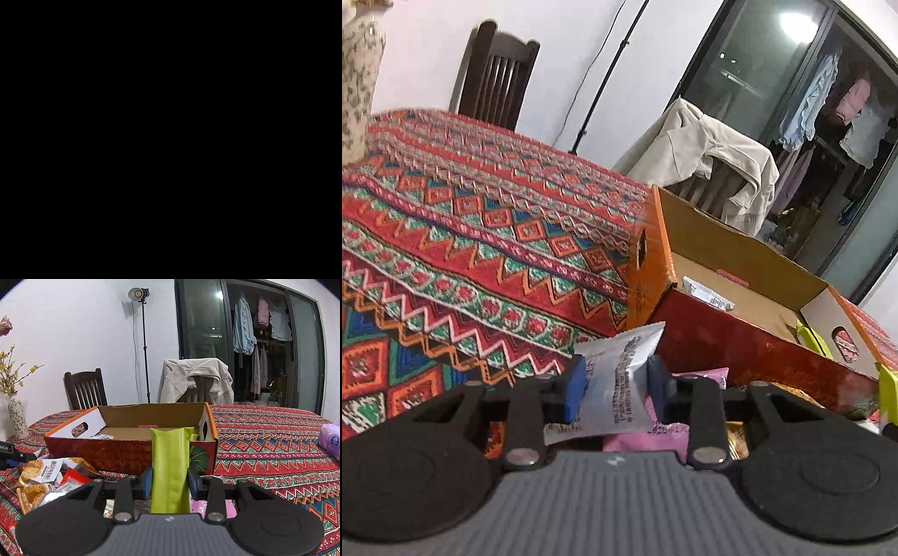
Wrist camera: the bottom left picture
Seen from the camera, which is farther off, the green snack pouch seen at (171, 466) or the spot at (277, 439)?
The spot at (277, 439) is further away.

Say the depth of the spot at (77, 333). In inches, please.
It's about 32.0 in away.

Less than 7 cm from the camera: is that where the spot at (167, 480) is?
no

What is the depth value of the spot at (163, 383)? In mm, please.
About 1175 mm from the camera.

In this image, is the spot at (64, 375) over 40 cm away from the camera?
yes

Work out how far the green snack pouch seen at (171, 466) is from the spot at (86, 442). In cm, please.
Estimated: 16.2 cm.

